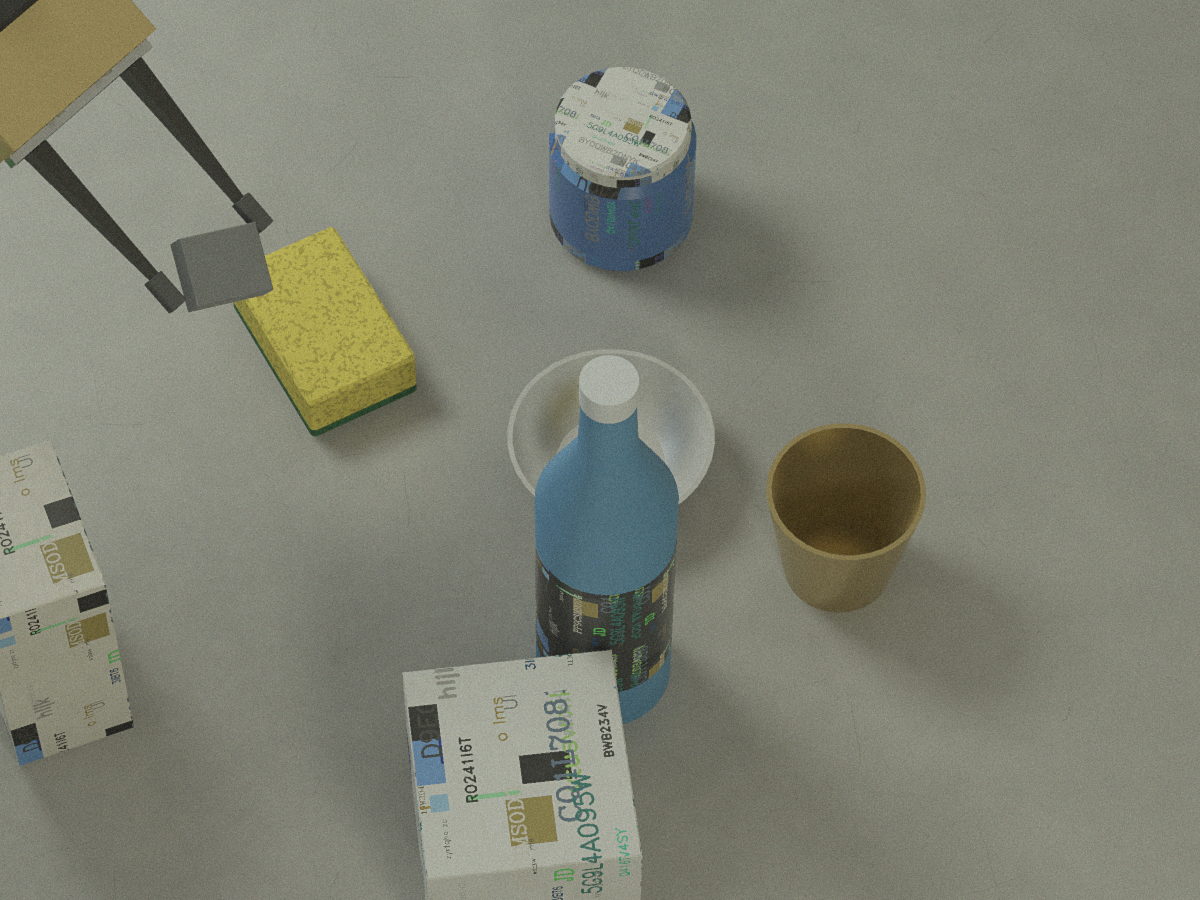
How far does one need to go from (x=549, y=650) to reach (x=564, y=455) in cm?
16.2

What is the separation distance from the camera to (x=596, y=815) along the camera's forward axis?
6.729 feet

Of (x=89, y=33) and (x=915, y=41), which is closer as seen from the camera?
(x=89, y=33)

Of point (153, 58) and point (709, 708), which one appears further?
point (153, 58)

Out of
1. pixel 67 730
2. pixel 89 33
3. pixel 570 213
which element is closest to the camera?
pixel 89 33

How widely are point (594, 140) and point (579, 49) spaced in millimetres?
175

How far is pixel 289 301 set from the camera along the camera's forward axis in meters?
2.294

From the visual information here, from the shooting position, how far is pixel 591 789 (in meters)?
2.059

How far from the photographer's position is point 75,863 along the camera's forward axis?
7.030 ft

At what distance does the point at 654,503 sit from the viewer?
2.026 meters

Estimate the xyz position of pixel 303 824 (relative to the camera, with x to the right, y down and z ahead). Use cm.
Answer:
(-16.4, 20.7, 215.6)

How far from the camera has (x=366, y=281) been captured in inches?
90.65

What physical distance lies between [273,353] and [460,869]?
392mm

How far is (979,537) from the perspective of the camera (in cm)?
225.7

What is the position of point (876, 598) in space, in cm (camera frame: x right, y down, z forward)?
(15.8, 8.5, 223.3)

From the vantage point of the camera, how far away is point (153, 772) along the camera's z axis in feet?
7.127

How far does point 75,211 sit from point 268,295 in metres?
0.155
